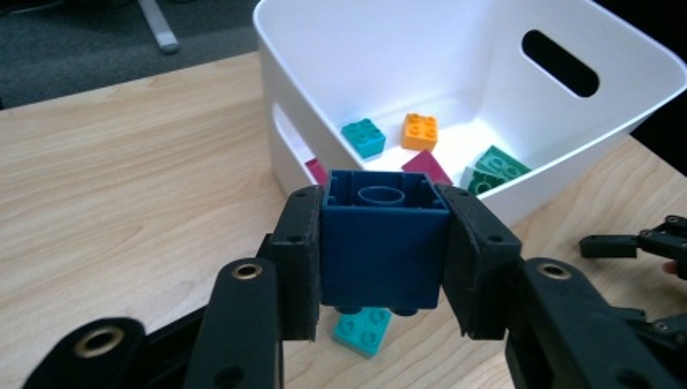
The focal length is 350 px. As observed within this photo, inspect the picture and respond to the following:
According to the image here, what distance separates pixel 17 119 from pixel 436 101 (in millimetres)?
410

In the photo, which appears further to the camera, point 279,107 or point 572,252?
point 572,252

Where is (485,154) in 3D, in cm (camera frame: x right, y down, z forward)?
(14.0, -4.0, 34.8)

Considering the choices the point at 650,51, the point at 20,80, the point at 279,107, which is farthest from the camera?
the point at 20,80

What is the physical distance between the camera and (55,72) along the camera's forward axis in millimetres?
1236

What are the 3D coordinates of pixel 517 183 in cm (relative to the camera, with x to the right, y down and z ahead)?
(7.9, -0.5, 15.9)

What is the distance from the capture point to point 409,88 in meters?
0.366

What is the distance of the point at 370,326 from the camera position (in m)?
0.240

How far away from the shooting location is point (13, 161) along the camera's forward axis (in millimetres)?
293

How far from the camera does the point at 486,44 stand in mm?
353

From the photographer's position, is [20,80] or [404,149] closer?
[404,149]

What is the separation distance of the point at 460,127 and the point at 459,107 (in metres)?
0.025

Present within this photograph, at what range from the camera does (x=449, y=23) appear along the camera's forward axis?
0.326m

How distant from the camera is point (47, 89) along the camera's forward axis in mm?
1188

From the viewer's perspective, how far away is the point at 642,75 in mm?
258

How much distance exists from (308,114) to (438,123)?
0.801 feet

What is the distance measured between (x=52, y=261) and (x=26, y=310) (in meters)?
0.035

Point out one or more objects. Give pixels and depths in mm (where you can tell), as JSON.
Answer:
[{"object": "orange brick", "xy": [420, 130], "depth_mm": 347}, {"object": "bin", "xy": [279, 62], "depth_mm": 180}, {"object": "magenta brick", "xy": [428, 167]}, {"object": "green brick", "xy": [494, 167], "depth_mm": 341}, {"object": "blue brick", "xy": [383, 250]}, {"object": "teal brick", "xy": [363, 138], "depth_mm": 326}]
